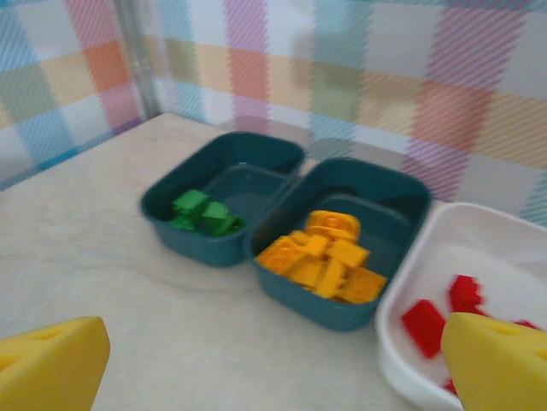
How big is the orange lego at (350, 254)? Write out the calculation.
Actual size ≈ 4.2 cm
Opposite edges: (331, 245), (364, 261)
Apparent size = √((364 - 331)² + (261 - 245)²) = 37 px
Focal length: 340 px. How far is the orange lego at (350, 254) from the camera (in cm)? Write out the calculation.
Distance from the camera = focal length × actual size / apparent size = 340 × 4.2 / 37 = 38.6 cm
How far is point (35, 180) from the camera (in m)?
0.60
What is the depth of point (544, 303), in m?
0.36
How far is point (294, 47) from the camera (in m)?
0.54
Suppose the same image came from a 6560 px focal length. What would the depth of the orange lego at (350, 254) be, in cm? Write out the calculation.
Distance from the camera = focal length × actual size / apparent size = 6560 × 4.2 / 37 = 744.6 cm
